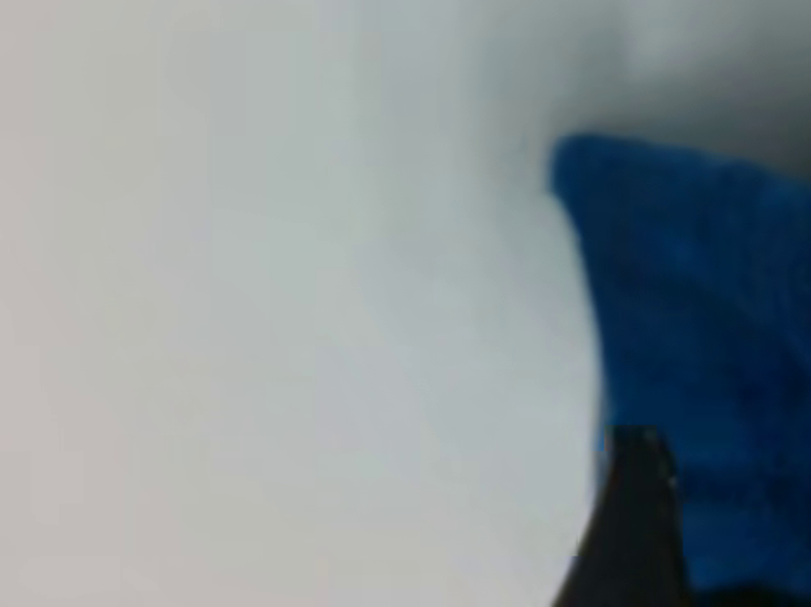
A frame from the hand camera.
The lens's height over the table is 16.9 cm.
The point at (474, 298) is 0.0 cm above the table.
